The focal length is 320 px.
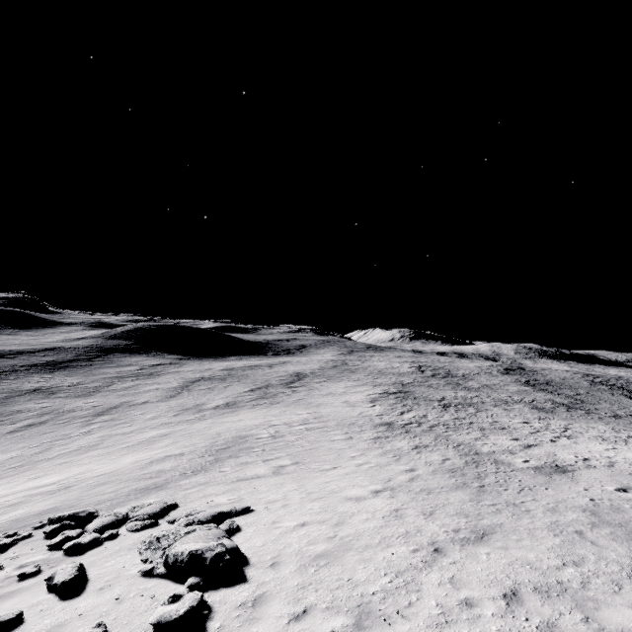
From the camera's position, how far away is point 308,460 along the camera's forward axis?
18.3m

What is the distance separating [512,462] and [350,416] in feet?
57.2

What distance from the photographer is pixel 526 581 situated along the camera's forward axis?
6.67 metres

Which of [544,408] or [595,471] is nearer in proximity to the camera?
[595,471]

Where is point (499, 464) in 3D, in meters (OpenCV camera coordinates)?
(9.38, 7.61, 16.19)

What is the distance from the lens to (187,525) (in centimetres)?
1039

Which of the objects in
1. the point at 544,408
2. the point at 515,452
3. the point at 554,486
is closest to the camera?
the point at 554,486

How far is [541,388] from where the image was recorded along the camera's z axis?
186ft

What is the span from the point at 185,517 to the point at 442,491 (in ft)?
32.0

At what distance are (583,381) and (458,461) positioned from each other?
225 feet

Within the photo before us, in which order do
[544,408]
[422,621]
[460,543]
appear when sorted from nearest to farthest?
[422,621]
[460,543]
[544,408]

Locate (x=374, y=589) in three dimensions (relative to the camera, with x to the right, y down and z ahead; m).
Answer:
(1.24, 5.77, 6.68)

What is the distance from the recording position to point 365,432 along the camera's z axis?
25609mm

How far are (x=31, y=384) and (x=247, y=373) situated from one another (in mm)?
37624

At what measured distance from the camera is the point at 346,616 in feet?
19.4

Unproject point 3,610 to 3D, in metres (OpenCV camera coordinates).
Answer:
(-7.30, 6.88, 7.38)

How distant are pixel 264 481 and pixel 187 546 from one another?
7.21m

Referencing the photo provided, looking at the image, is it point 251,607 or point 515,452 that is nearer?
point 251,607

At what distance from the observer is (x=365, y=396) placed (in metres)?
44.4

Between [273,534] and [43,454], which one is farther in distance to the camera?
[43,454]

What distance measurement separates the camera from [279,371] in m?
66.3

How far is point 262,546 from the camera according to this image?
8945mm

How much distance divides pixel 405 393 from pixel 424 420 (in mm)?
17043
